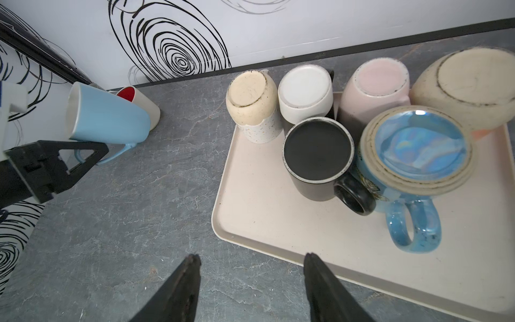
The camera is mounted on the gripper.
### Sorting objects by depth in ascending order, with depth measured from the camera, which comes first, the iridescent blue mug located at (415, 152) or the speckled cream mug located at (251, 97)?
the iridescent blue mug

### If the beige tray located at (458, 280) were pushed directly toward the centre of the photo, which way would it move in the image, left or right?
left

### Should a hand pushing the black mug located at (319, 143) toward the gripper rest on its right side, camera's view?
yes

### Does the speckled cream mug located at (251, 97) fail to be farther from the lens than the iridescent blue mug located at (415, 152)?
no

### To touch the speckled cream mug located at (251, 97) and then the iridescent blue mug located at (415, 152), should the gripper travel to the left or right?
right

